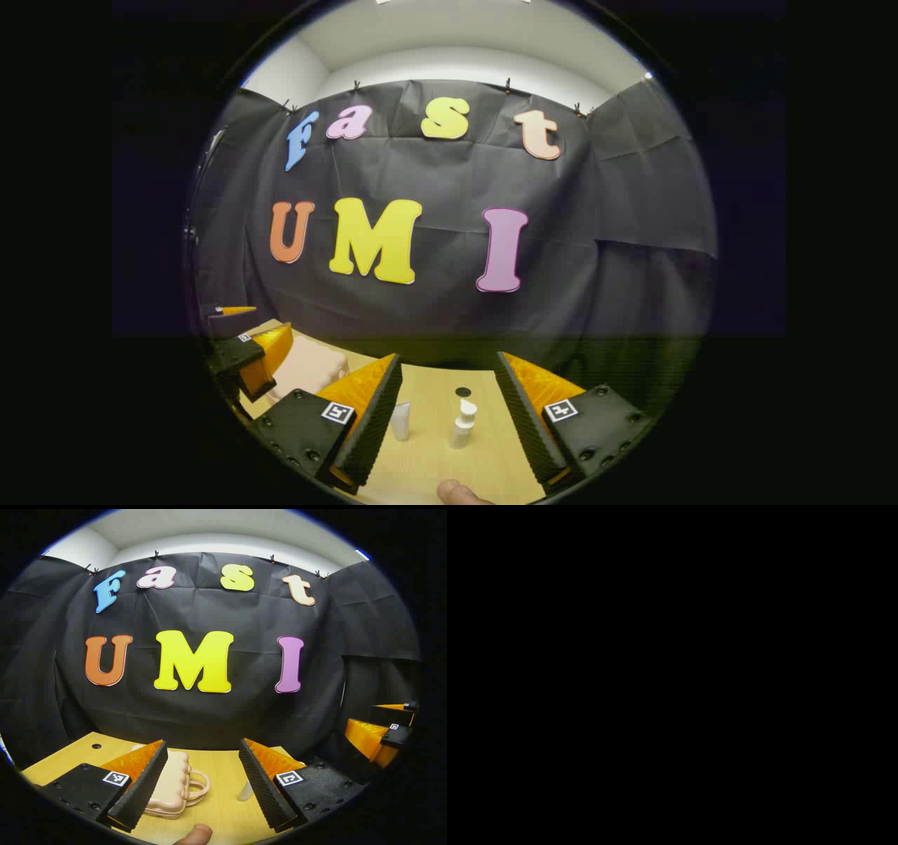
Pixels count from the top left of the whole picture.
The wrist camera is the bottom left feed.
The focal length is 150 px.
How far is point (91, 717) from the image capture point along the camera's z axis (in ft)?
1.671

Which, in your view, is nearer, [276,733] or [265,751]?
[265,751]

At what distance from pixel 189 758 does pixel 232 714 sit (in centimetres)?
29.2

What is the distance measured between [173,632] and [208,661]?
20.6 centimetres

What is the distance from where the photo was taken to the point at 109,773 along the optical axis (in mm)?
49

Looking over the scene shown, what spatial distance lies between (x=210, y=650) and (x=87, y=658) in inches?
25.09

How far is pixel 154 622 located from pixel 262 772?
675 millimetres

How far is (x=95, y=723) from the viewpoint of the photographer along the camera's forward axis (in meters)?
0.517

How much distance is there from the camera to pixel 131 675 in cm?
54.1

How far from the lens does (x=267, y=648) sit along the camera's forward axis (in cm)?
60.9

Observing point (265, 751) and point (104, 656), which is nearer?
point (265, 751)

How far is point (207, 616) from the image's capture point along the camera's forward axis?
22.95 inches

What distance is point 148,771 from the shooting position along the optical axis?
7.2 cm

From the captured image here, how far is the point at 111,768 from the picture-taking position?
59mm

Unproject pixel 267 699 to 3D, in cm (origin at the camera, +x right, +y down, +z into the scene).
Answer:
(19.4, 11.0, 61.5)

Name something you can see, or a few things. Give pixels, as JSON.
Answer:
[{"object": "closed pale pink suitcase", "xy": [170, 784]}, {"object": "wooden table", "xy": [217, 808]}, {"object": "white tube", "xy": [245, 791]}]

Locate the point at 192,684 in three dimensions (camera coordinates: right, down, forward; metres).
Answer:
(-0.120, 0.032, 0.571)
